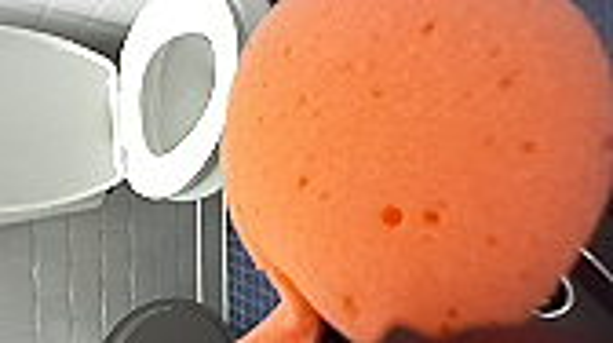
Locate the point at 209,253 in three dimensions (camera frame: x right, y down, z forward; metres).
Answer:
(-0.334, 0.301, 1.208)

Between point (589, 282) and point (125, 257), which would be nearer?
point (589, 282)

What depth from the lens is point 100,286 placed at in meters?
0.944

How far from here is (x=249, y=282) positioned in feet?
3.699

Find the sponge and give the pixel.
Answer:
[410, 155]

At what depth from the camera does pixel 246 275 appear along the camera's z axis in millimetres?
1140

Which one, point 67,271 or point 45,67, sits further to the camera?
point 67,271

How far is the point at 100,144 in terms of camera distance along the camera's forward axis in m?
0.704

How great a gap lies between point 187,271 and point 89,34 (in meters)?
0.799

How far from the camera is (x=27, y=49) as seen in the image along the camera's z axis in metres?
0.653

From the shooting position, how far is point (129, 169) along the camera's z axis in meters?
0.686

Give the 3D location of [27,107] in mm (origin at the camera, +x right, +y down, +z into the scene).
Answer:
(-555, -137, 649)

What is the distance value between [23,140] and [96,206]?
0.288 meters

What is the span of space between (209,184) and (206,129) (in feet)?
0.358

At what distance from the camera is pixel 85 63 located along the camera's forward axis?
2.323 ft

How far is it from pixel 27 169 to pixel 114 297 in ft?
1.701

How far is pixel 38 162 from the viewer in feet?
2.108
